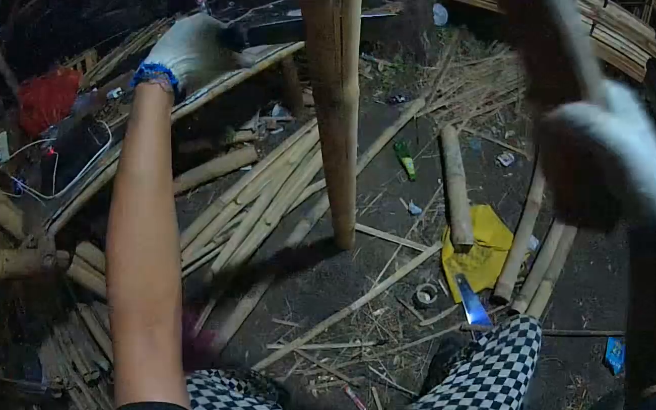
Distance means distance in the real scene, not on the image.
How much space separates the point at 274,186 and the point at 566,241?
50.48 inches

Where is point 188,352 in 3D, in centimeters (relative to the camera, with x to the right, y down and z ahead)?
(-54.0, 54.4, 99.5)

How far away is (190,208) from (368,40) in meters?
1.447

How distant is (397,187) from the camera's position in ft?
4.158

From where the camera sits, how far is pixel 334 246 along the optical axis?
3.737ft

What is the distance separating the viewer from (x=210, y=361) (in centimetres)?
97.9

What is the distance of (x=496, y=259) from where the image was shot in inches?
42.45

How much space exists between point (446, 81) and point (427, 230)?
0.942 m

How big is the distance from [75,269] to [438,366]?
135.7cm

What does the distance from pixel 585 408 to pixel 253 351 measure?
135.0cm

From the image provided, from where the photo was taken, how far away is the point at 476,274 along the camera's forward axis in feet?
3.484

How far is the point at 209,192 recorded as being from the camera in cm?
137.5

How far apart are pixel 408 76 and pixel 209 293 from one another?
4.944 feet

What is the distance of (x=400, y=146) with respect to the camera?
4.478 ft

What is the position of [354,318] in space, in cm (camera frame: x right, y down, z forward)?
(9.0, 39.6, 102.9)

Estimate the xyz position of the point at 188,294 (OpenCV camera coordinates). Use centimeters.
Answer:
(-54.9, 33.6, 108.4)

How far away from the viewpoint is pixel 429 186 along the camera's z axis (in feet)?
4.209

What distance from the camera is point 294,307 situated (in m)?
1.053
